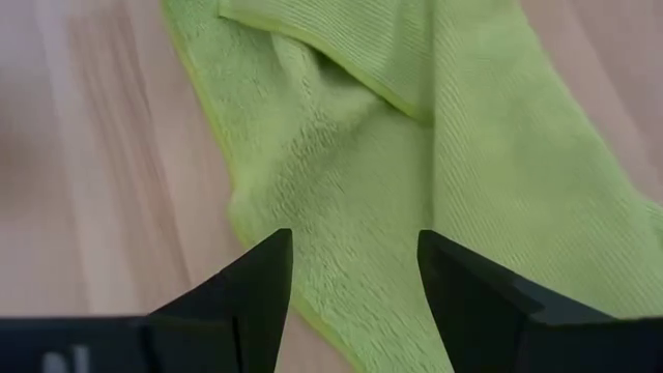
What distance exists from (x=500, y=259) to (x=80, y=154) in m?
0.214

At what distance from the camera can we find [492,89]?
0.171 m

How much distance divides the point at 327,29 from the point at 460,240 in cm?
11.4

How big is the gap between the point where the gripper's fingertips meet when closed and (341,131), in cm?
6.4

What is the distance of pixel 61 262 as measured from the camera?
160mm

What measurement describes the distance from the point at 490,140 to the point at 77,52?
222mm

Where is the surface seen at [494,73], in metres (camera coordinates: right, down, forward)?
(0.084, -0.059, 0.173)

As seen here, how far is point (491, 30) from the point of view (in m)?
0.178

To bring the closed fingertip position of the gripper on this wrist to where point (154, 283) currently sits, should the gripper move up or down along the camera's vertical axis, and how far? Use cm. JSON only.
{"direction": "down", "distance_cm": 2.7}

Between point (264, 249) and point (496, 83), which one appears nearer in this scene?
point (264, 249)

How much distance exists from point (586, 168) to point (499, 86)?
0.059m

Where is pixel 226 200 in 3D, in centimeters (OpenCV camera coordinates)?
(-5.1, 0.6, 16.5)

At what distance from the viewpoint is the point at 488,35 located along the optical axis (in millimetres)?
177

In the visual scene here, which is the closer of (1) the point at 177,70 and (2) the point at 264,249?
(2) the point at 264,249

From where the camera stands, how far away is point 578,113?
0.173 metres

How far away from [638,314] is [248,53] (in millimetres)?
222

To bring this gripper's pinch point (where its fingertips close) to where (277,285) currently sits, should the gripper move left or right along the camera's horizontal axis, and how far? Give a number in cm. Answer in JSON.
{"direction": "left", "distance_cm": 2.3}

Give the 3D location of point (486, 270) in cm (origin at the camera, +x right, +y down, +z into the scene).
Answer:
(3.5, 1.9, 7.6)

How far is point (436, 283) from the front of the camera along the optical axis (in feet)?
0.302

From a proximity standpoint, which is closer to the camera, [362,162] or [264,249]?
[264,249]

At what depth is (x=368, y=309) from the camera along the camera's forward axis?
6.14 inches

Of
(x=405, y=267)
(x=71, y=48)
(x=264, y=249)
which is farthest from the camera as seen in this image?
(x=71, y=48)

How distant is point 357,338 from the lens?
0.504ft

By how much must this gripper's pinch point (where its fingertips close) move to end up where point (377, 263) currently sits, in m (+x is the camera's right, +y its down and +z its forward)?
(0.011, 0.017, 0.050)

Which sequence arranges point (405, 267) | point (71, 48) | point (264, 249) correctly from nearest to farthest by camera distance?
1. point (264, 249)
2. point (405, 267)
3. point (71, 48)

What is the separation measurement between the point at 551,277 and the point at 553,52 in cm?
11.9

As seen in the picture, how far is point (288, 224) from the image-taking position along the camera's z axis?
0.522ft
